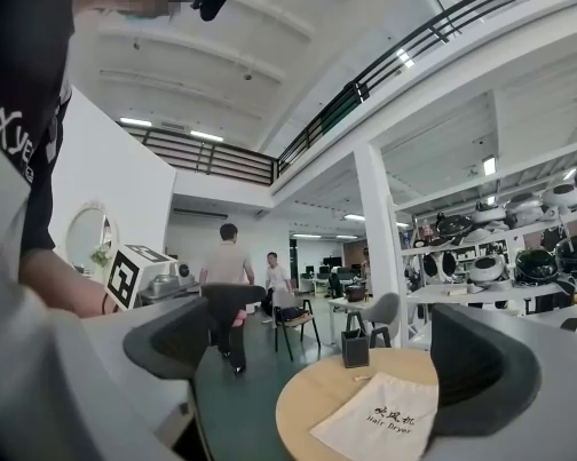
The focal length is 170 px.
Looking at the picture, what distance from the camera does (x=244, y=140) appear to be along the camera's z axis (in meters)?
6.229

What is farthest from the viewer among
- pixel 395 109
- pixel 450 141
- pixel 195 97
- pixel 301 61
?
pixel 195 97

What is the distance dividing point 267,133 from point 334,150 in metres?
3.578

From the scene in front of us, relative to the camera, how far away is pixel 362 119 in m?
1.627

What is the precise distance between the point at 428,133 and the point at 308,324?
12.967ft

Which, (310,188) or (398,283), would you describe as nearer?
(398,283)

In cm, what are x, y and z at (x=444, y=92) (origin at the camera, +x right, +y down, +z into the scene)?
(128.0, -117.3, 84.2)

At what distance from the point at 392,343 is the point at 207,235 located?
13.689 ft

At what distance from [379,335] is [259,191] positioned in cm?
337.3

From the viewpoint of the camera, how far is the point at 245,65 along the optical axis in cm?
337.6

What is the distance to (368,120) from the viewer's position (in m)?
1.594

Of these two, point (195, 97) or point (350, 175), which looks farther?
point (195, 97)

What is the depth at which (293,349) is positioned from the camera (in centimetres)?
213.8

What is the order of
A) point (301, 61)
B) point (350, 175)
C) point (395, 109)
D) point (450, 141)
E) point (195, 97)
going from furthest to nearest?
point (195, 97) → point (301, 61) → point (350, 175) → point (450, 141) → point (395, 109)

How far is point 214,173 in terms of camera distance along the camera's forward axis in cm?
340.6

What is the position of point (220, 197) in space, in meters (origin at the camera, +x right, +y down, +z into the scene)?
(-1.341, -0.634, 3.310)

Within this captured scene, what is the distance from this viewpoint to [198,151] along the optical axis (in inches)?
130.16

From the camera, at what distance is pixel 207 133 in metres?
5.844

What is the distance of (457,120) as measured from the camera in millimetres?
1266

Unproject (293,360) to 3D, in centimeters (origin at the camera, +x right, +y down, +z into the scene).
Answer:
(1.9, 155.4, 182.3)

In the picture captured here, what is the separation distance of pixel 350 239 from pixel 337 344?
4.684 meters

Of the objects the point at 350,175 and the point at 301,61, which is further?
the point at 301,61

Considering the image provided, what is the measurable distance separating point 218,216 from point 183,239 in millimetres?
986
